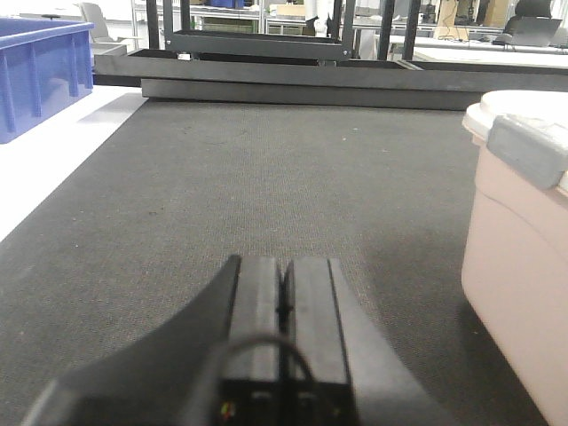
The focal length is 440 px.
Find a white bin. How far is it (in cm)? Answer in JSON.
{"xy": [516, 262], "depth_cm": 25.2}
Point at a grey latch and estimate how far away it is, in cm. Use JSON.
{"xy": [531, 145], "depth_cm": 21.4}
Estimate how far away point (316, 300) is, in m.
0.094
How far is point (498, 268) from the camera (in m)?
0.273
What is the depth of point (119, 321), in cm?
30.9
